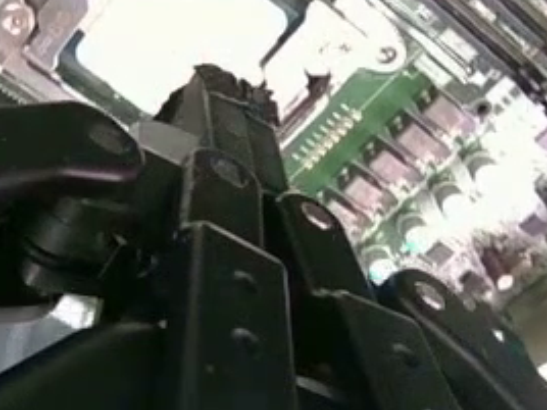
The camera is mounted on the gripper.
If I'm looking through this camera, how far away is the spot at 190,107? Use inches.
5.7 in

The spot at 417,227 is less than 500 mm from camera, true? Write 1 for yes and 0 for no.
1

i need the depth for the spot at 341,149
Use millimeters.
231 mm

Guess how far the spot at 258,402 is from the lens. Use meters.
0.076 m

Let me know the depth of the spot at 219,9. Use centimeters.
19.6 cm

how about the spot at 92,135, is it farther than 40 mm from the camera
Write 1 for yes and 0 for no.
1

